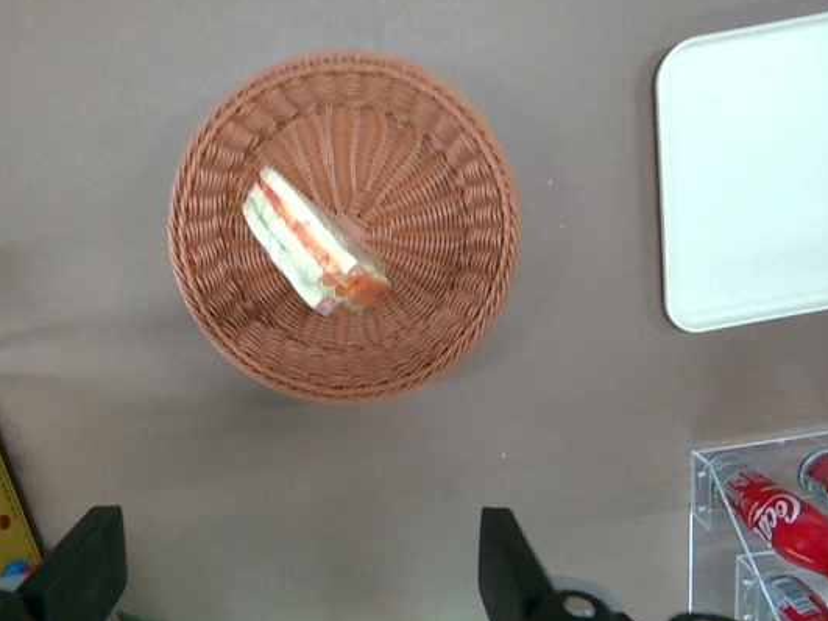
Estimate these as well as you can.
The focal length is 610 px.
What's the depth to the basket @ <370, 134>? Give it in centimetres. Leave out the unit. 52.6
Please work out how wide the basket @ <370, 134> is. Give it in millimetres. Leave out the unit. 289
